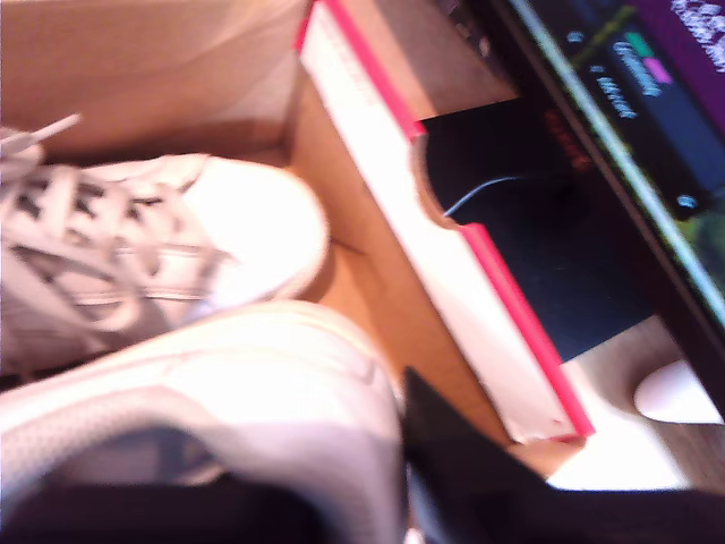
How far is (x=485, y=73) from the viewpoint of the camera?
0.41 metres

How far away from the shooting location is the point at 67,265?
0.590 feet

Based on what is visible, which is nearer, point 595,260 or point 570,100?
point 570,100

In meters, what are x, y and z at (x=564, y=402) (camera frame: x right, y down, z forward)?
(0.068, 0.045, 0.179)

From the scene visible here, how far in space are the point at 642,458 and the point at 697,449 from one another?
0.05m

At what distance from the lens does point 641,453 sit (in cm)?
32.2

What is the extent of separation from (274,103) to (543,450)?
20.5cm

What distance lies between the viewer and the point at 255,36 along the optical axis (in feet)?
0.74

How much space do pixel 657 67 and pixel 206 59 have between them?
183mm

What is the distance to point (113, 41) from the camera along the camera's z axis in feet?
0.65

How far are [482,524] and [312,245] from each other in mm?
189

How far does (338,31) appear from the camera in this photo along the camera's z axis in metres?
0.22

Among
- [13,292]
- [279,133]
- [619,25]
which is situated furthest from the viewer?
[279,133]

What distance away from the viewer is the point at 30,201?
0.580 ft

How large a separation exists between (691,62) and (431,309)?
0.446 ft

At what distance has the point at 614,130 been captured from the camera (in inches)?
8.46

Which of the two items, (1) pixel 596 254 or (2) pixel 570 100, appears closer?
(2) pixel 570 100

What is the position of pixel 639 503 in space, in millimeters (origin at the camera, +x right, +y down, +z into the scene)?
(29, 25, 55)

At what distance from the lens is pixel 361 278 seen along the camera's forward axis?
28.2cm

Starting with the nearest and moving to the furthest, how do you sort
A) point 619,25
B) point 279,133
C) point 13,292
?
point 13,292 → point 619,25 → point 279,133

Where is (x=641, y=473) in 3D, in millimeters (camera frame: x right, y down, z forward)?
(166, 123, 316)

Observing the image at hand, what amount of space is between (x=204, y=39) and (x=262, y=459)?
0.19 m

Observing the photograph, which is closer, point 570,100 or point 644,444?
point 570,100
